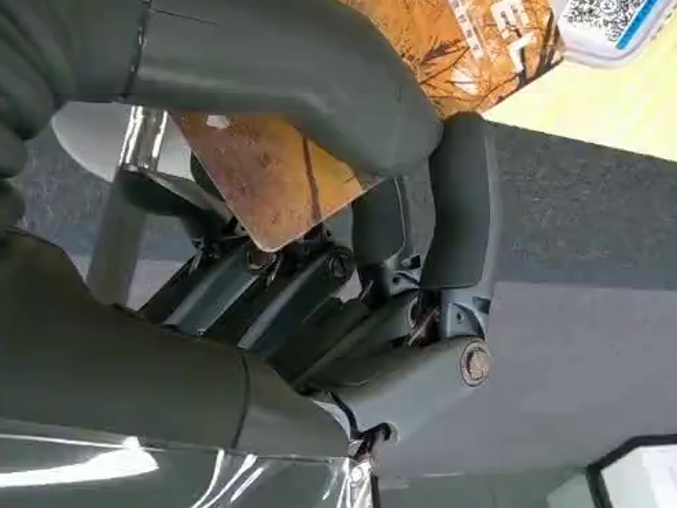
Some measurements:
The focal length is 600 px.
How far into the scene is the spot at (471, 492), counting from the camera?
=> Approx. 344.3 centimeters.
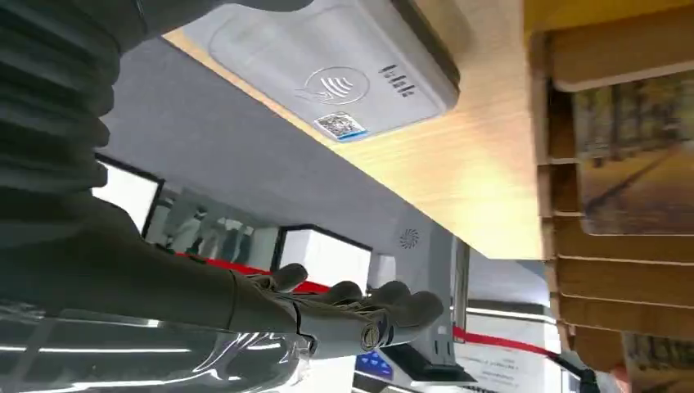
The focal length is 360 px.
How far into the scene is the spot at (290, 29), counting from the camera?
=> Approx. 14.2 centimeters.
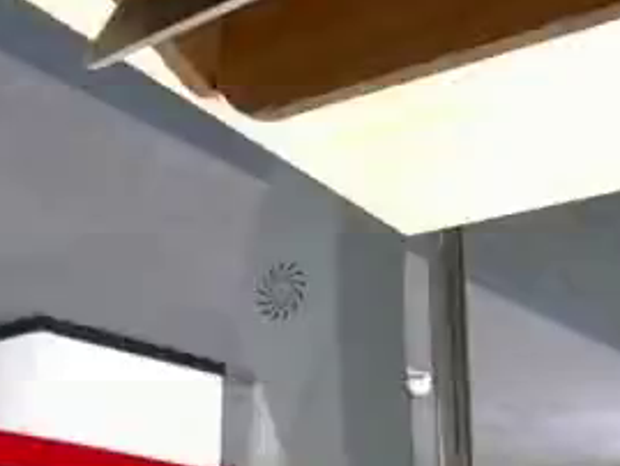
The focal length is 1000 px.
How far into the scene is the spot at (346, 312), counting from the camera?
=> Approx. 146.0 centimeters.
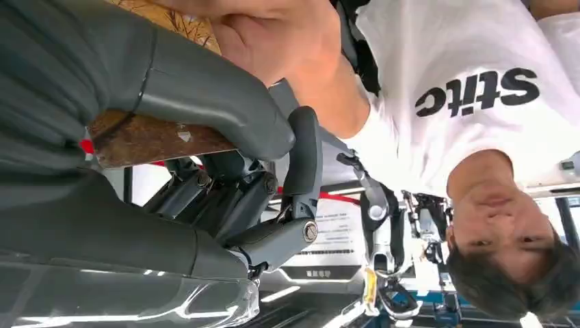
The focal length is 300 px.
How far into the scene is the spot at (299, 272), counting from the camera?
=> Approx. 817.8 centimeters.
